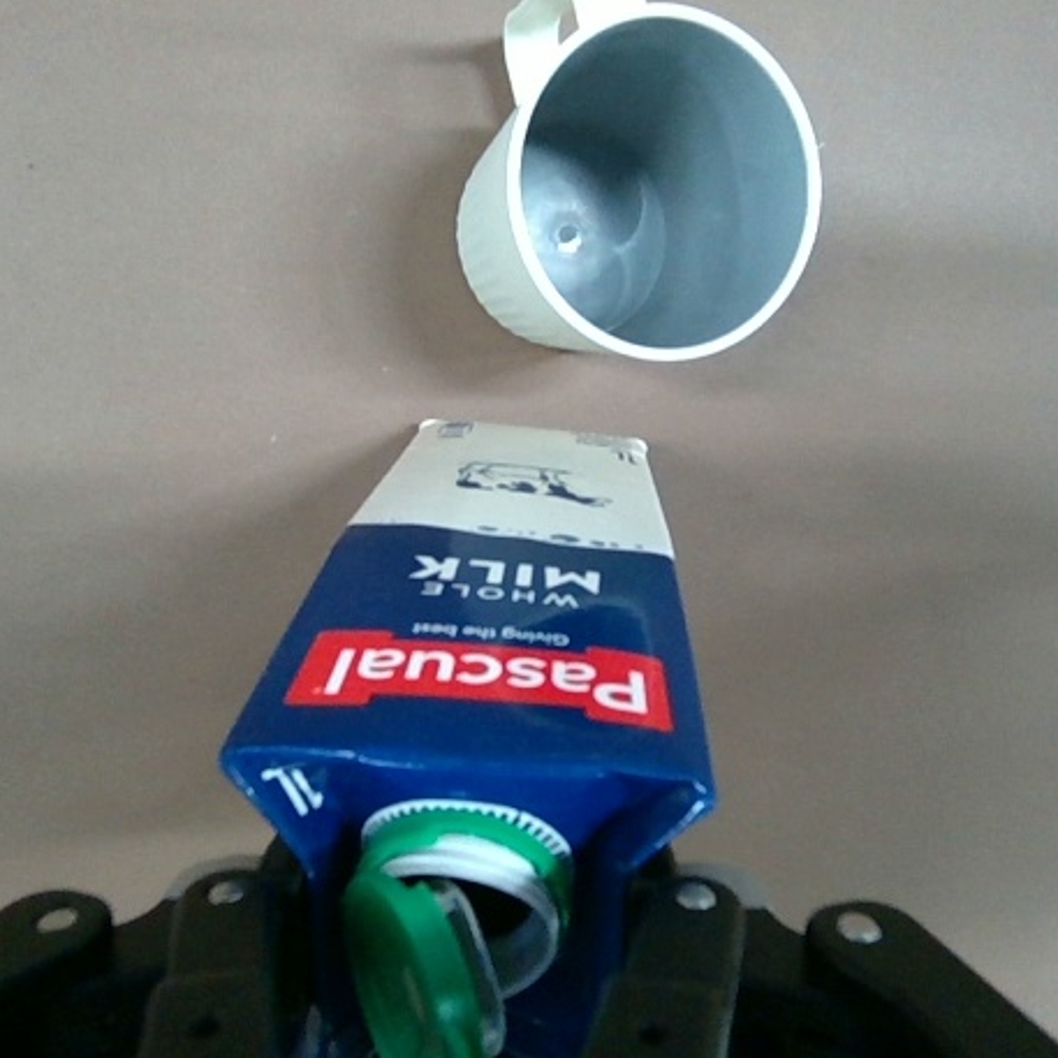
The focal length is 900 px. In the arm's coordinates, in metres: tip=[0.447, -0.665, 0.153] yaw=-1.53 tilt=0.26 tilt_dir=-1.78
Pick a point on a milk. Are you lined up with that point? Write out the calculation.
Milk: at (485, 665)
Going straight down, the gripper lands at: (481, 851)
Offset right in the picture ≈ -0.002 m
Offset up in the picture ≈ 0.042 m
Picture right, in the arm's axes = (cos(yaw), sin(yaw)) = (cos(-1.53), sin(-1.53)) = (0.041, -0.999)
Picture up, in the arm's axes = (-sin(yaw), cos(yaw)) = (0.999, 0.041)
Move = offset right × picture right + offset up × picture up = -0.002 × (0.041, -0.999) + 0.042 × (0.999, 0.041) = (0.042, 0.004) m
Goal = tip + move = (0.447, -0.665) + (0.042, 0.004) = (0.489, -0.661) m
Distance to move = √(0.042² + 0.004²) = 0.042 m
Lined up (within 0.02 m)? 0.042 ≥ 0.02, so no
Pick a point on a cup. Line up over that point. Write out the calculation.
Cup: at (635, 190)
Going straight down, the gripper lands at: (481, 851)
Offset right in the picture ≈ 0.084 m
Offset up in the picture ≈ 0.148 m
Picture right, in the arm's axes = (cos(yaw), sin(yaw)) = (cos(-1.53), sin(-1.53)) = (0.041, -0.999)
Picture up, in the arm's axes = (-sin(yaw), cos(yaw)) = (0.999, 0.041)
Move = offset right × picture right + offset up × picture up = 0.084 × (0.041, -0.999) + 0.148 × (0.999, 0.041) = (0.151, -0.078) m
Goal = tip + move = (0.447, -0.665) + (0.151, -0.078) = (0.598, -0.743) m
Distance to move = √(0.151² + (-0.078)²) = 0.170 m
Lined up already (within 0.02 m)? 0.170 ≥ 0.02, so no
